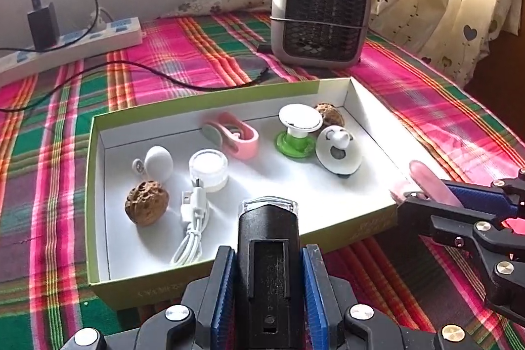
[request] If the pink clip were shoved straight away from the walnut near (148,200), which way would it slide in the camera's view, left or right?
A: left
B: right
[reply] B: right
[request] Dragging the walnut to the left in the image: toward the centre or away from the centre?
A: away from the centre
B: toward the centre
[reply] A: away from the centre
